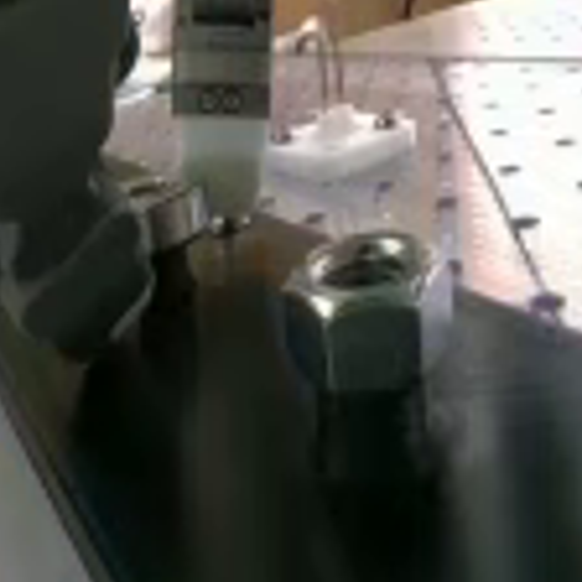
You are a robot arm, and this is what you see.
How far back from the lens is the shiny hex nut at (366,314)?
8.1 cm
Could you work out the distance between the black plate at (579,511) and pixel (283,480)?
3.5 cm
What depth does the camera see the bearing at (168,210) at?
13.6 cm
Work out whether the black plate at (579,511) or pixel (23,563) is the more distant one.
pixel (23,563)
